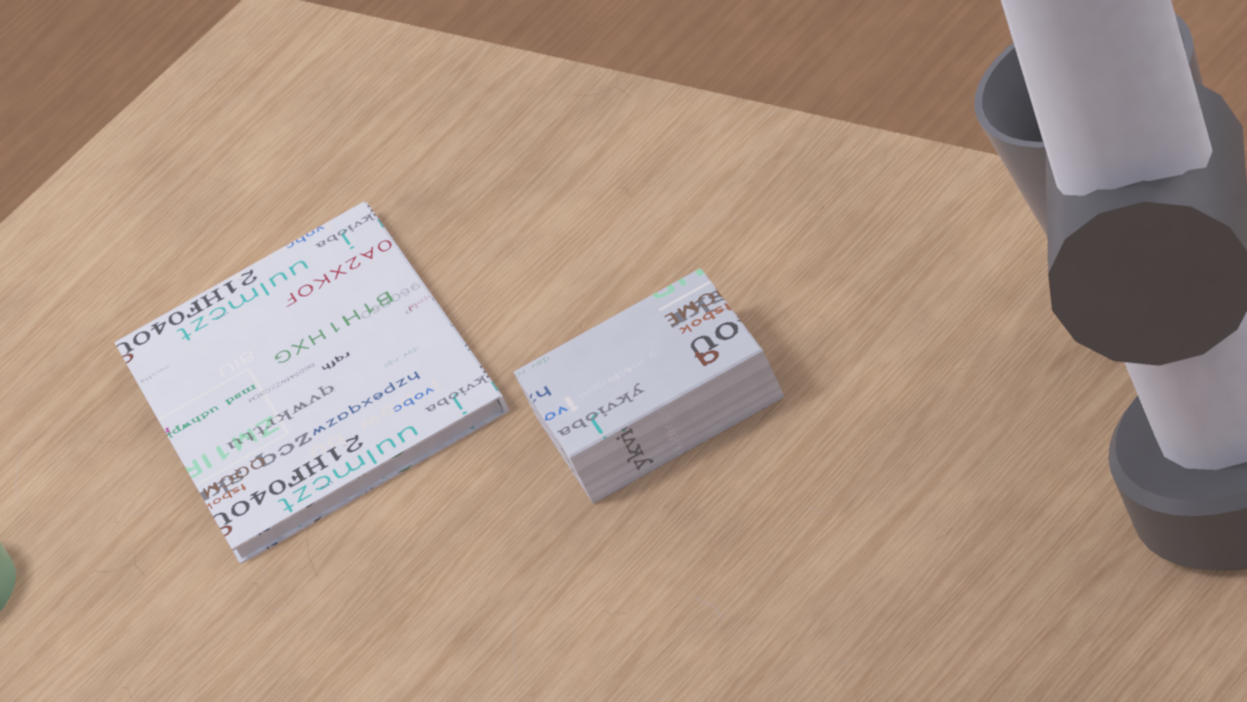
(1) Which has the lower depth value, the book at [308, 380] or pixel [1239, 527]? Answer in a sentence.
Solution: Of the book at [308, 380] and pixel [1239, 527], the camera is closer to pixel [1239, 527].
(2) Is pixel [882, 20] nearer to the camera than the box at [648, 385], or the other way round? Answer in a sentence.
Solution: From the camera's viewpoint, the closer of the box at [648, 385] and pixel [882, 20] is the box at [648, 385].
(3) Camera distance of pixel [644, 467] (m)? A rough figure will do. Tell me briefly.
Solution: Pixel [644, 467] sits 1.9 m from the camera.
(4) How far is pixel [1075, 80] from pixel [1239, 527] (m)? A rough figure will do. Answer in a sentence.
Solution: Measured point to point, pixel [1075, 80] and pixel [1239, 527] are 0.2 m apart.
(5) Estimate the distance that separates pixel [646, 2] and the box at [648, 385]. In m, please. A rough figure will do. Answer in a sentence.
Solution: Pixel [646, 2] and the box at [648, 385] sit about 1.9 m from each other.
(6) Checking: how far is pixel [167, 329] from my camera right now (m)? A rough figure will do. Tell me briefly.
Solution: The picture puts pixel [167, 329] at a depth of 2.1 m.
